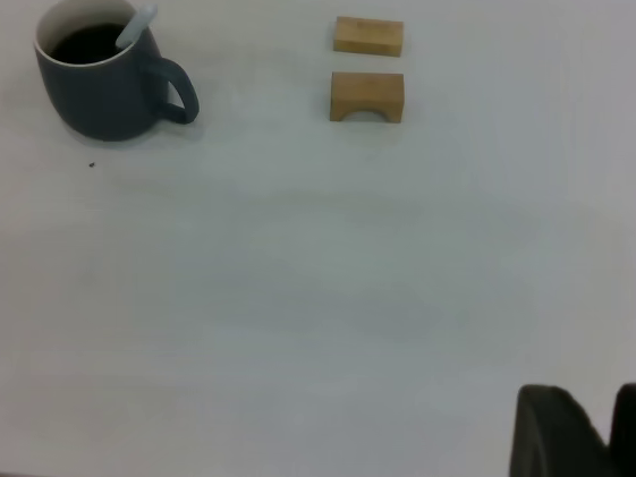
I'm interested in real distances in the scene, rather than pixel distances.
Let me check the distance from point column 208, row 345 to point column 115, row 201.
Answer: Just about 14.5 cm.
what depth is point column 297, row 33 at
Answer: Its depth is about 63.9 cm.
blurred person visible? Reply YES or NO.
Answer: NO
